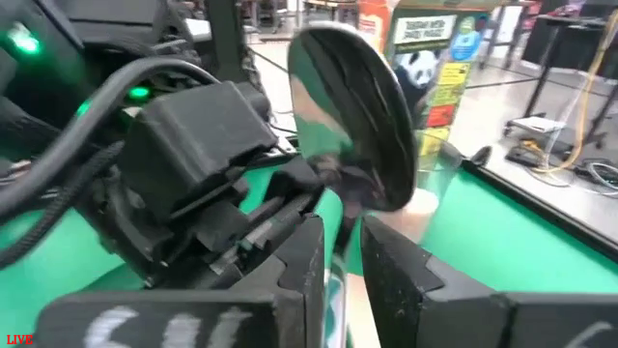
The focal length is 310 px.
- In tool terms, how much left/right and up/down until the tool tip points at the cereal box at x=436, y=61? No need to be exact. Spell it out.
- right by sixteen centimetres / up by five centimetres
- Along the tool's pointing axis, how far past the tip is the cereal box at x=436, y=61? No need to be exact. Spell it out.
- thirty-six centimetres
